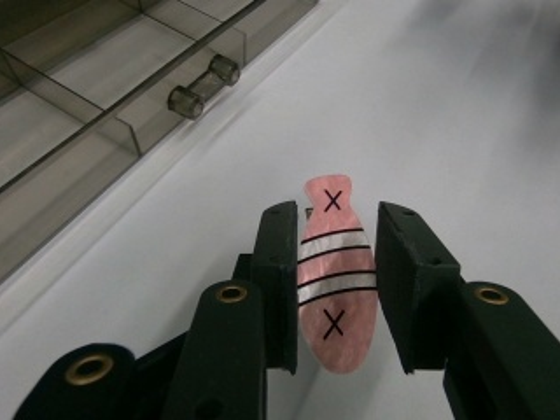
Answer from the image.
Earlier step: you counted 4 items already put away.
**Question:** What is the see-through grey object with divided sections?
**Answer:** It looks like a clear plastic organizer or tray with compartments.

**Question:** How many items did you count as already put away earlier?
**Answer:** You counted 4 items already put away.

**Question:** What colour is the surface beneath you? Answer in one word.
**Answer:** White

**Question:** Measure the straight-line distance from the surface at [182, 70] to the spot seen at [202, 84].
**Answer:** 1.1 cm

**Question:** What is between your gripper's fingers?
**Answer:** A pink fish-shaped item with white stripes

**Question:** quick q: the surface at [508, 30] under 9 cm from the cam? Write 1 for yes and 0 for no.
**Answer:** 0

